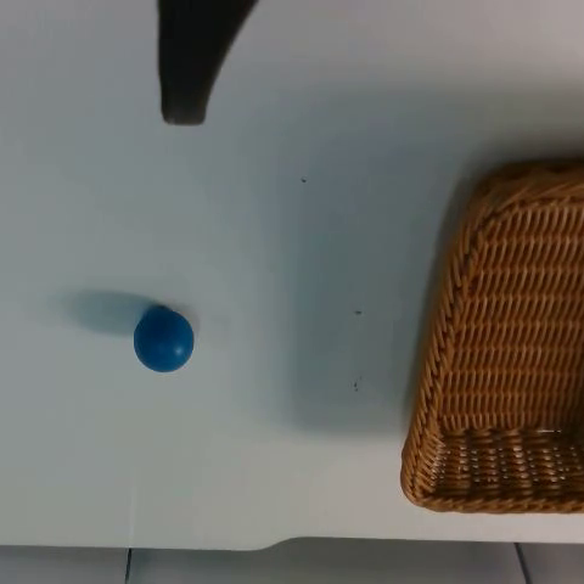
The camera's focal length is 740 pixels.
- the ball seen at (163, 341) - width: 0.041 metres
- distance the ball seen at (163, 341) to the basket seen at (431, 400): 0.193 metres
